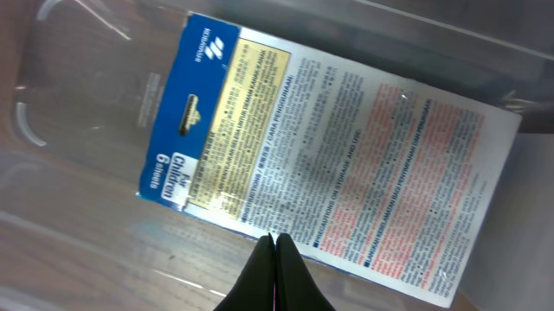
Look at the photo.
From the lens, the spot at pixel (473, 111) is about 0.13 metres away.
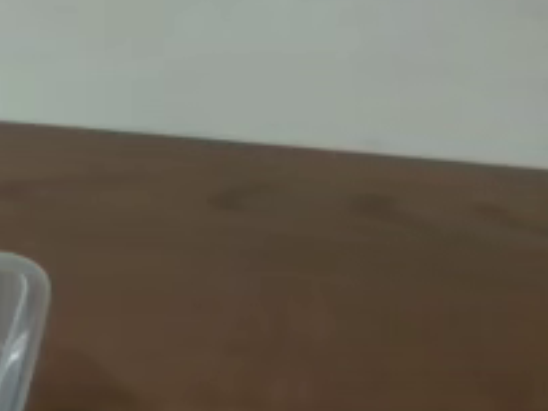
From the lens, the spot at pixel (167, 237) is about 0.49 metres away.
